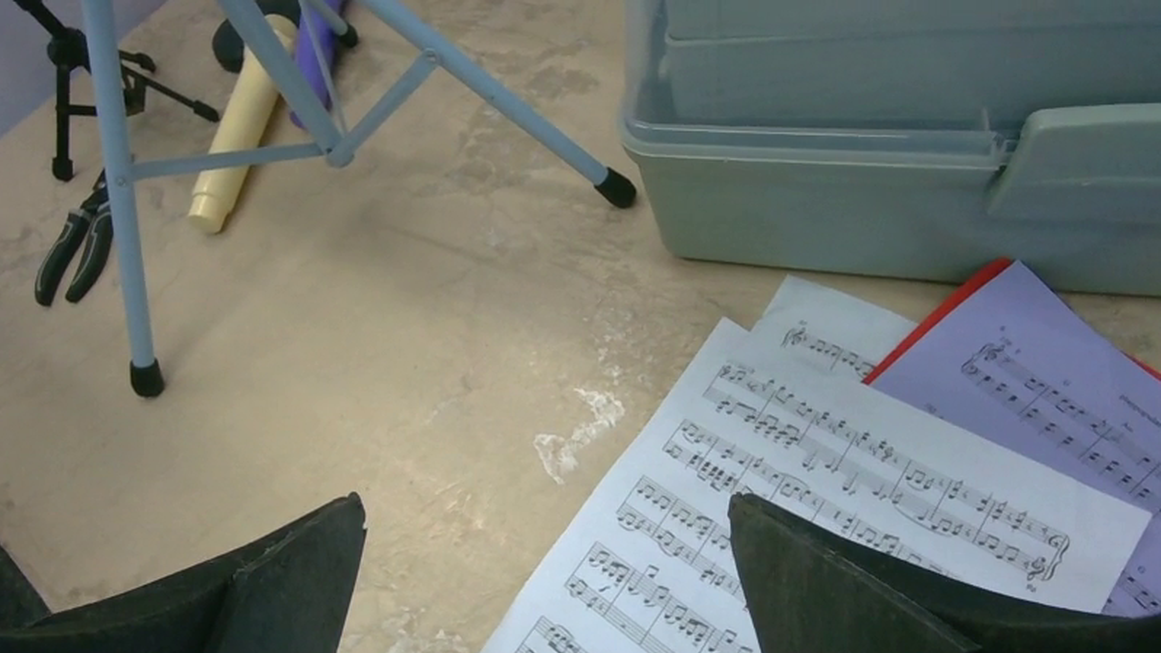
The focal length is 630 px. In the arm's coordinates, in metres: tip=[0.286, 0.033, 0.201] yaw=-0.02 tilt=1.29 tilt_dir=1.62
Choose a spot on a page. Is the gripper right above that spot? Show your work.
Page: at (1013, 370)
Going straight down, the gripper lands at: (637, 630)
Offset right in the image ≈ 0.200 m
Offset up in the image ≈ 0.112 m
Image right, in the arm's axes = (cos(yaw), sin(yaw)) = (cos(-0.02), sin(-0.02)) = (1.000, -0.020)
Image up, in the arm's axes = (-sin(yaw), cos(yaw)) = (0.020, 1.000)
Move = offset right × image right + offset up × image up = 0.200 × (1.000, -0.020) + 0.112 × (0.020, 1.000) = (0.202, 0.108) m
New position = tip + move = (0.286, 0.033) + (0.202, 0.108) = (0.488, 0.141) m
Distance to move = √(0.202² + 0.108²) = 0.229 m
Lined up (within 0.02 m)? 0.229 ≥ 0.02, so no
